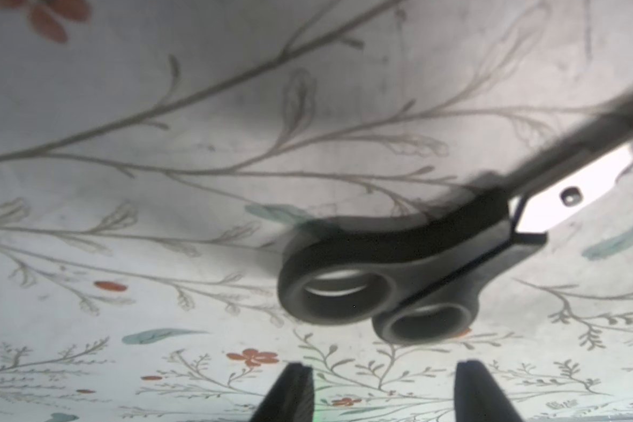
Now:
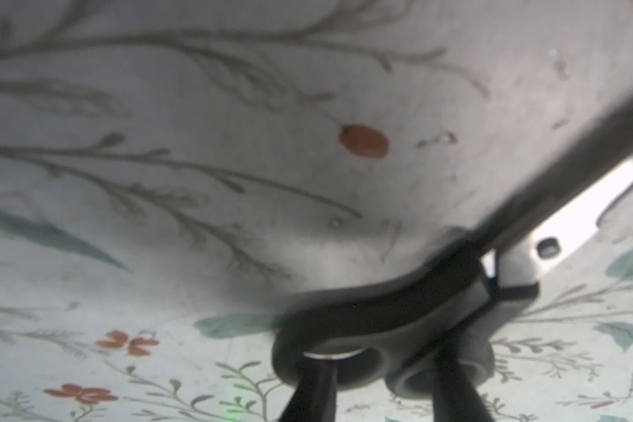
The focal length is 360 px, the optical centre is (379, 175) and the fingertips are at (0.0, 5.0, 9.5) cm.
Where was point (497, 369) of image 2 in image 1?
[591, 339]
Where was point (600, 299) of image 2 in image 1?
out of view
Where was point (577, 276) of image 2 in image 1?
out of view
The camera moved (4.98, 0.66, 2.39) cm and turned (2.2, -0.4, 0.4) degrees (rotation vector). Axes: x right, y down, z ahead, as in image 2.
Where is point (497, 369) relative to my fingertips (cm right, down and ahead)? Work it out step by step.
In image 1: (591, 339)
Lens distortion: small
Without the rotation = (591, 339) rotated by (-2.2, 0.4, -0.4) degrees = (600, 355)
Disparity in x = 600 - 497 = 103 px
Pixels from centre = 600 - 379 = 221 px
Depth = (focal length * move right - pixels from centre * move ahead) / disparity = (360 * 4.98 - 221 * 2.39) / 103 = (1792.8 - 528.19) / 103 = 1264.61 / 103 = 12.3 cm
Right of the camera ≈ 4.0 cm
Down from the camera ≈ 6.3 cm
From the fingertips = (right, down, depth) - fingertips = (4.0, 6.3, 12.3) - (0.0, 5.0, 9.5) = (4.0, 1.3, 2.8) cm
If I closed now, would that point be between the fingertips? no
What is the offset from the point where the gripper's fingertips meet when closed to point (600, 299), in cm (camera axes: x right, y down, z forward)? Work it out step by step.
In image 1: out of view, so can't triangulate
Depth ≈ 9.4 cm
Right of the camera ≈ 5.8 cm
Down from the camera ≈ 3.0 cm
From the fingertips = (right, down, depth) - fingertips = (5.8, 3.0, 9.4) - (0.0, 5.0, 9.5) = (5.8, -2.0, -0.1) cm
If I closed now, would that point be between the fingertips? no
